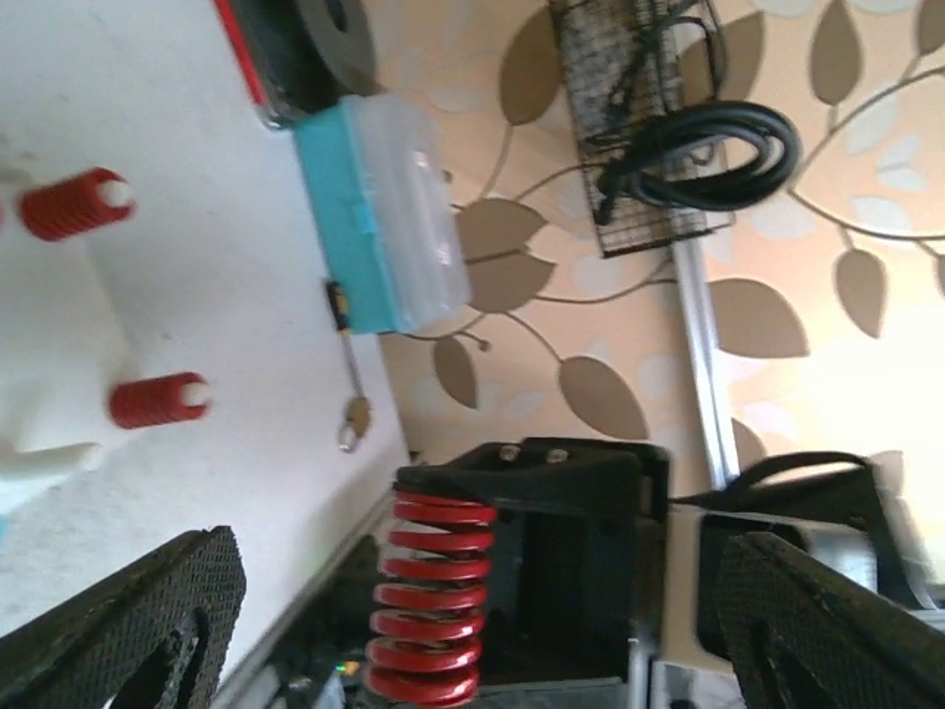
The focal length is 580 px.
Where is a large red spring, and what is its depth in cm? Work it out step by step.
Pixel: (428, 650)
Edge pixels: (375, 594), (479, 608)
Size in the image = sqrt((479 - 375)^2 + (608 - 594)^2) = 105 px
True size: about 2.7 cm
Distance from the camera = focal length * true size / size in the image = 580 * 2.7 / 105 = 14.9 cm
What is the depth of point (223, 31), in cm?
55.3
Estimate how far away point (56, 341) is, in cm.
32.7
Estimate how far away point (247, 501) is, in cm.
47.5
